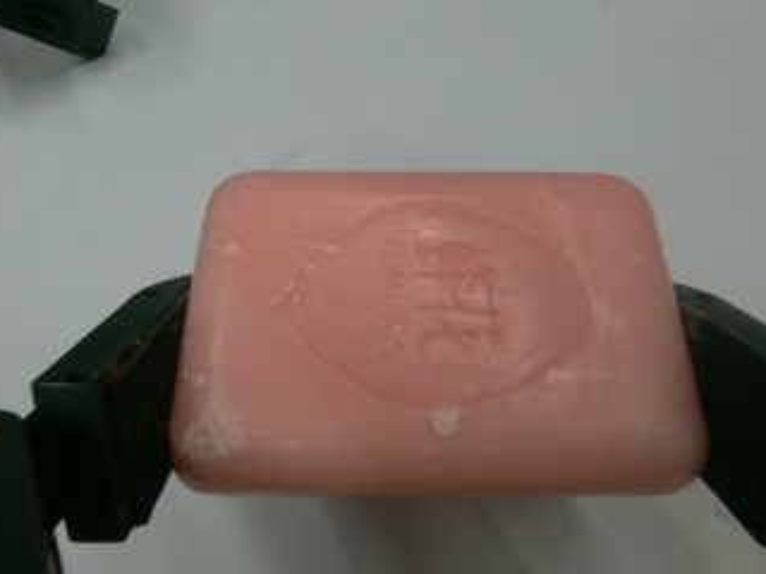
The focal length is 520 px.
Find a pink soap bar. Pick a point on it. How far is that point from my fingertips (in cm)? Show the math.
Where the fingertips would meet: pixel (416, 317), depth ≈ 11.2 cm
Pink soap bar: pixel (434, 347), depth ≈ 7.5 cm
Ahead = object depth - fingertip depth = 7.5 - 11.2 = -3.7 cm
Right of the fingertips ≈ 0.0 cm
Down from the fingertips ≈ 0.2 cm
Straight-line distance = √(ahead² + right² + down²) = √((-3.7)² + 0.0² + 0.2²) = 3.7 cm
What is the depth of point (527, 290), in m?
0.078
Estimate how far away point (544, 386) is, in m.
0.073
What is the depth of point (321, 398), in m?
0.072
